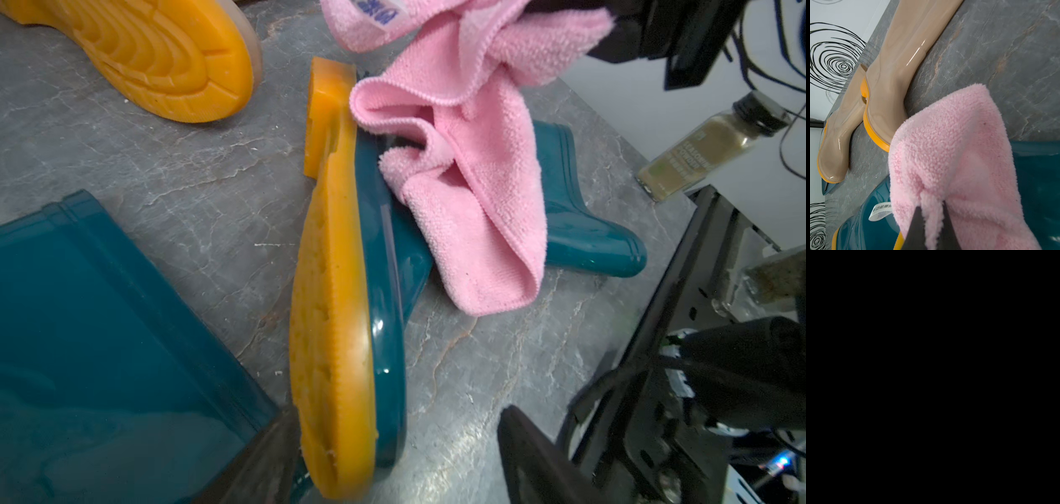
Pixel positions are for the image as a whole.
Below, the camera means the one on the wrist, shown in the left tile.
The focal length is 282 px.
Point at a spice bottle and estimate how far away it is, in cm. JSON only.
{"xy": [706, 149], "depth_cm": 28.7}
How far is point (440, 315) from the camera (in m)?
0.194
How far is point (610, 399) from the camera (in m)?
0.202
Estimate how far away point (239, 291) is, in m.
0.165
